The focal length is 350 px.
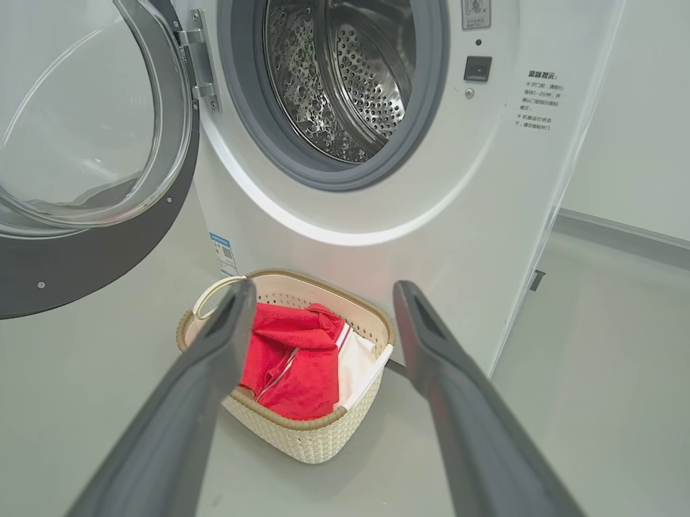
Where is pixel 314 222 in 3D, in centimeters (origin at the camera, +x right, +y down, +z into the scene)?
(-4.9, -5.5, 55.9)

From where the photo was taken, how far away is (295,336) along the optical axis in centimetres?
54.2

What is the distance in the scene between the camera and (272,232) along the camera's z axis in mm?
599

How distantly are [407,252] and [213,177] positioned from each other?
37.9 cm

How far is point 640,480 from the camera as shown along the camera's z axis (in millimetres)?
465

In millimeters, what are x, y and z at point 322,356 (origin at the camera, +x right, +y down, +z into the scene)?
(-35, 150, 529)

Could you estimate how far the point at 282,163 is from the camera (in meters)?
0.542

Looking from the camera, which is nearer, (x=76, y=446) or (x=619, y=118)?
(x=76, y=446)

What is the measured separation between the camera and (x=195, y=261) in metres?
0.918

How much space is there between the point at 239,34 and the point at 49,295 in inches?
16.75

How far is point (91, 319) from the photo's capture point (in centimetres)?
71.5

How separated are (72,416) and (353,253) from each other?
1.744 ft

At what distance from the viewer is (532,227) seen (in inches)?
14.86

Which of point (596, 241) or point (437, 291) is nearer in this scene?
point (437, 291)

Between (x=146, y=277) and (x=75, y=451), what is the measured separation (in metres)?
0.466

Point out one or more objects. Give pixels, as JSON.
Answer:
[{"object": "drum", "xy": [347, 72]}]

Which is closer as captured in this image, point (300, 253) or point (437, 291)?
point (437, 291)

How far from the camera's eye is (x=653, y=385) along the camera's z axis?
0.597m
